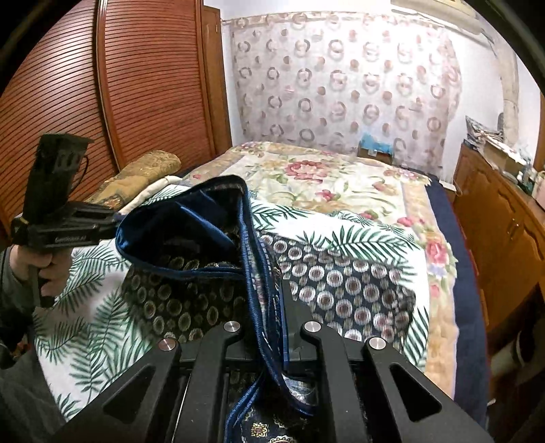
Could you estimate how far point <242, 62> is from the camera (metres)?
Roughly 1.710 metres.
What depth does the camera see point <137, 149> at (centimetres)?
Roughly 82.8 centimetres.
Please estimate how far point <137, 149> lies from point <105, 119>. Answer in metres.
Roughly 0.249 metres.
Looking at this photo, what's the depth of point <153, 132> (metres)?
Roughly 0.882 metres.
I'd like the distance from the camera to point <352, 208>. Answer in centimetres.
Roughly 86.2 centimetres.
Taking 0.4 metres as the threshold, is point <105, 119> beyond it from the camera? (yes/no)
Yes.
